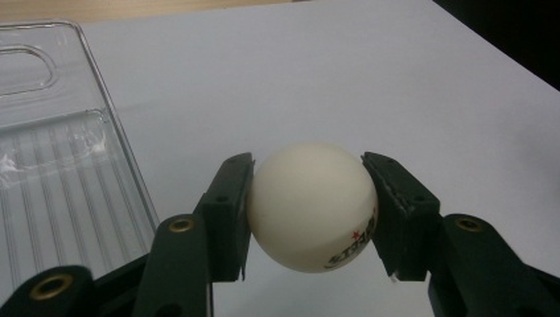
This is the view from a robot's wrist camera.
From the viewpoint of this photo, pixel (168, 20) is 309 millimeters away.
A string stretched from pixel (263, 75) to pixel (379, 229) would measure 246 millimeters.
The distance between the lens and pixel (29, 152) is 194 millimeters.
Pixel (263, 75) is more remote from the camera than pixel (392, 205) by 227 millimeters.
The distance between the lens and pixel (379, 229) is 75 millimeters.
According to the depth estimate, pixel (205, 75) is 275 millimeters from the camera.
